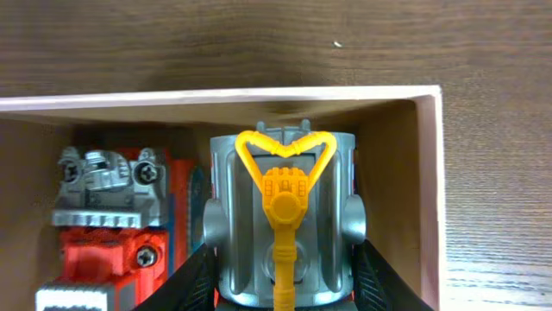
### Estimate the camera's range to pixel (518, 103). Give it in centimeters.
The camera is 19.2 cm from pixel (518, 103).

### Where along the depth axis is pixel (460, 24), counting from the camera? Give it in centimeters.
Roughly 19.4 cm.

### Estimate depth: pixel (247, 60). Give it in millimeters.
That's 200 mm.

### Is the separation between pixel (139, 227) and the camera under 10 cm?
no

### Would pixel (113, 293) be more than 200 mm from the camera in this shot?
no

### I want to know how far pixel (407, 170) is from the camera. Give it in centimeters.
About 11.5 cm from the camera.

